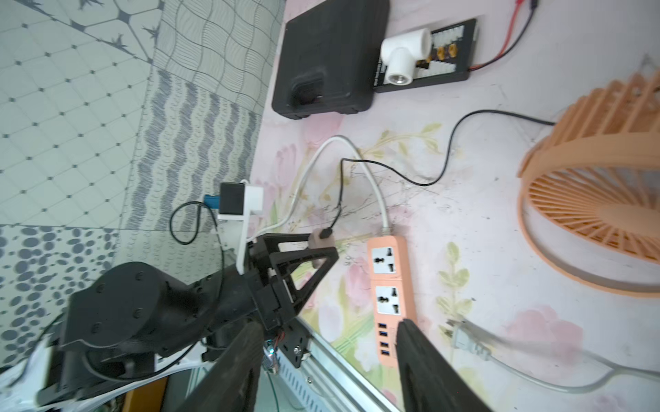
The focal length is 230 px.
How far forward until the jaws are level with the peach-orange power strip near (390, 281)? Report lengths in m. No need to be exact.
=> 0.18 metres.
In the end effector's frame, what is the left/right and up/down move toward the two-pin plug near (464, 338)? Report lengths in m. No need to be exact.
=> The gripper should go 0.16 metres to the right and 0.16 metres down.
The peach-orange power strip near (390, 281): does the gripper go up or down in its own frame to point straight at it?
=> The gripper should go down.
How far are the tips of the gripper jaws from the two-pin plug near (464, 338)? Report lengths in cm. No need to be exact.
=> I'd put it at 25 centimetres.
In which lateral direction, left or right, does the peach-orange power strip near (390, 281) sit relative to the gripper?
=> The answer is right.
